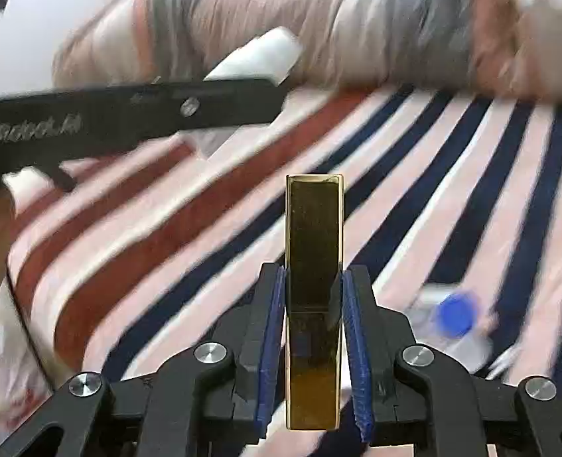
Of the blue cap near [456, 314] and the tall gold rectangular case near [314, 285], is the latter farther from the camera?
No

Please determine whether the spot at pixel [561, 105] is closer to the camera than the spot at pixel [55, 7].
Yes

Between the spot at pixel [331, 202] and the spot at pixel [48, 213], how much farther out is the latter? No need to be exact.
44 centimeters

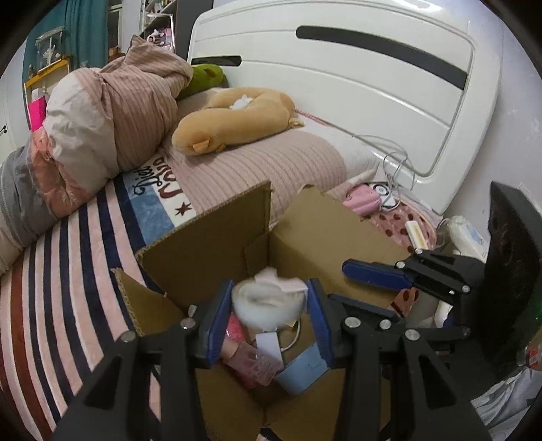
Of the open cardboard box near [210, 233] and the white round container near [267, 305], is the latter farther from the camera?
No

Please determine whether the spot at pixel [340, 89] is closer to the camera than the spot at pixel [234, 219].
No

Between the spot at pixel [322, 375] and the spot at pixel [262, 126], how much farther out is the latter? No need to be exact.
28 centimeters

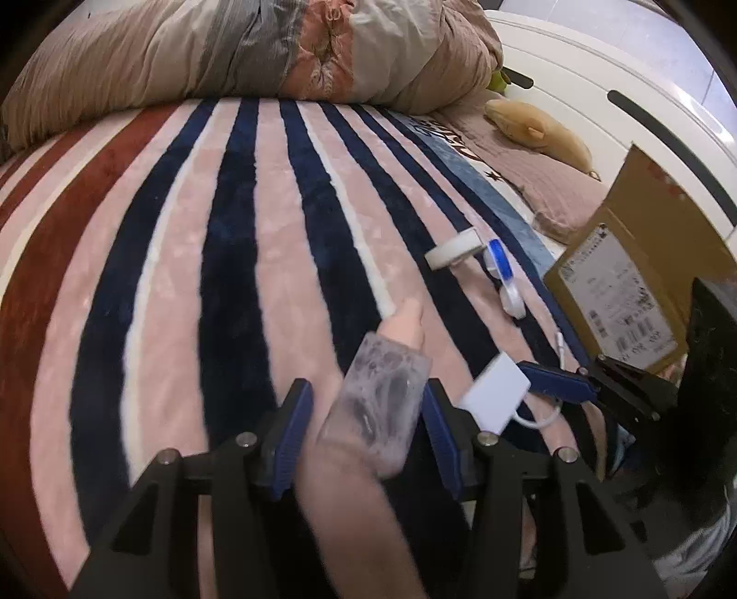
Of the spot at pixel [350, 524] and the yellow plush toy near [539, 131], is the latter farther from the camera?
Yes

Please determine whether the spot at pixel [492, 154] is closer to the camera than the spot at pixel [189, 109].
No

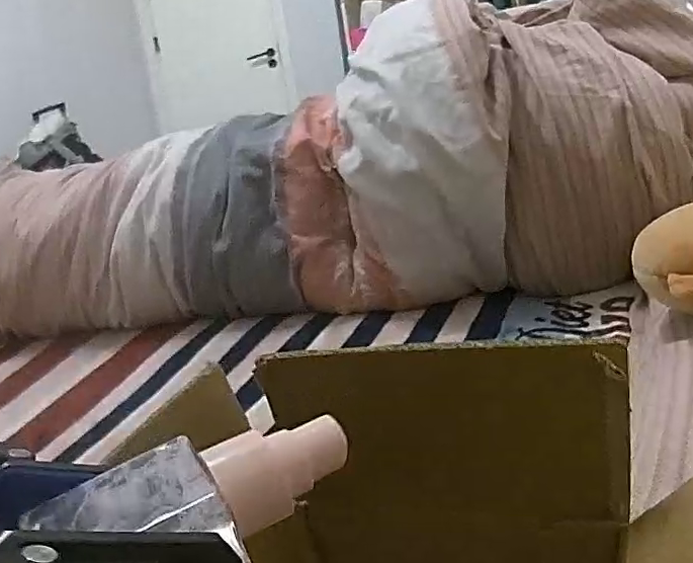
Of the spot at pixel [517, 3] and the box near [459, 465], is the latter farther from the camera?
No

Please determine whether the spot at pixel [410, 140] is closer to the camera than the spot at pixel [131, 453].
No

